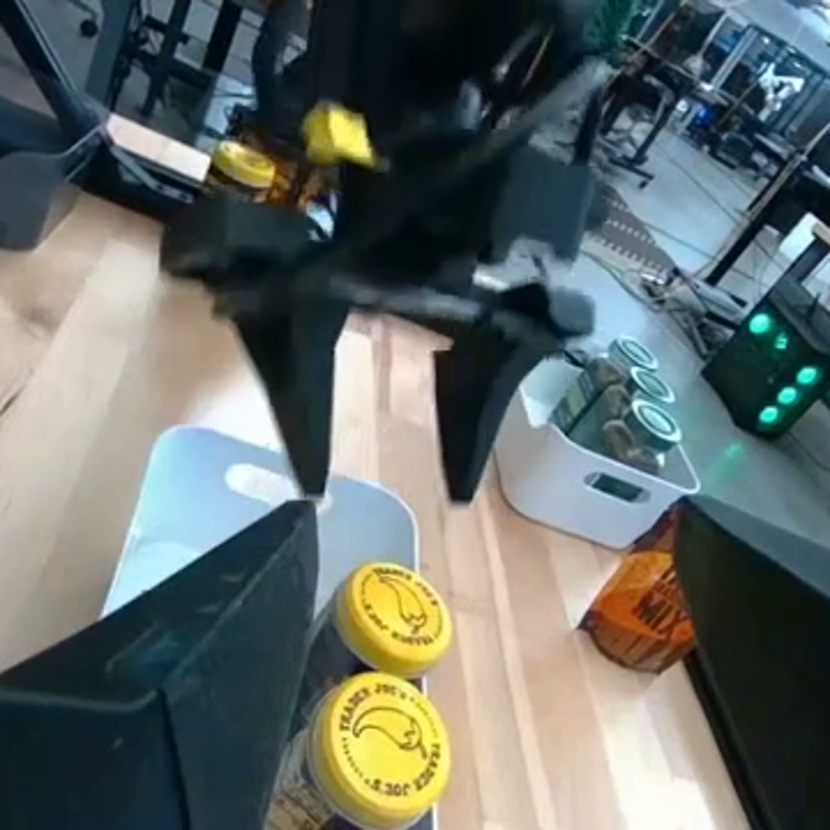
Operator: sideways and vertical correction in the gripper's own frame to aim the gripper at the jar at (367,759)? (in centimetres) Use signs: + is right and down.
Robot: [-2.6, 13.6]
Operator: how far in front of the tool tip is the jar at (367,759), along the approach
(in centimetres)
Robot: 9.2
